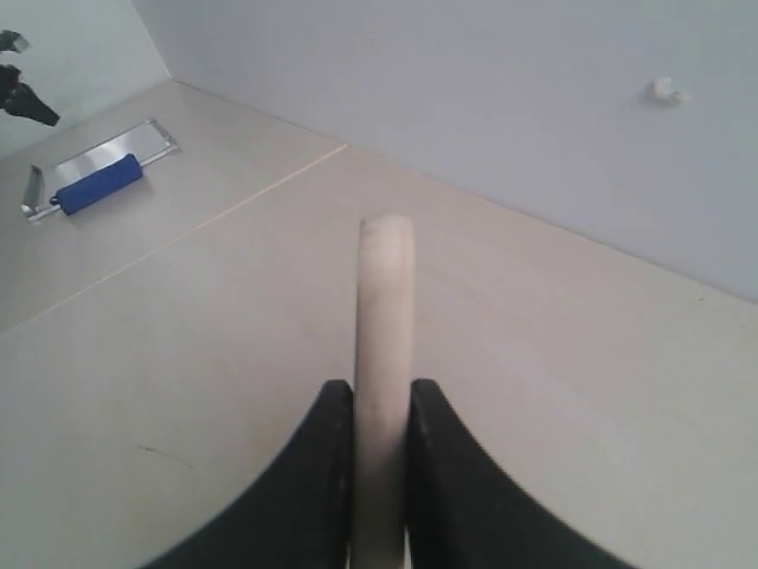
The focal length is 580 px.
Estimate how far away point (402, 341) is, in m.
0.099
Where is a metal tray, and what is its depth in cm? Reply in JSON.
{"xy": [146, 141], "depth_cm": 129.3}
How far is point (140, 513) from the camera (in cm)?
39.0
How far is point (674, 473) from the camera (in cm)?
28.9
